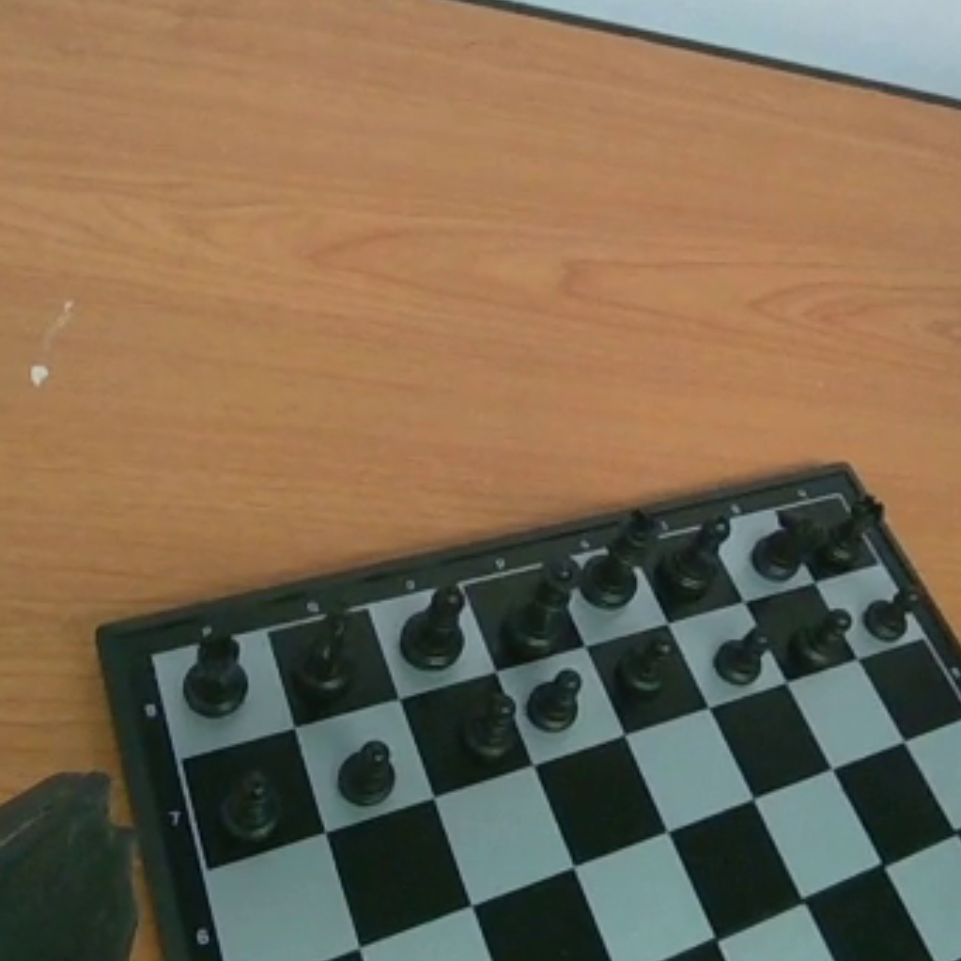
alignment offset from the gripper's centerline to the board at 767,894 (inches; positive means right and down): 2.0, 7.2
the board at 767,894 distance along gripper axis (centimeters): 16.7
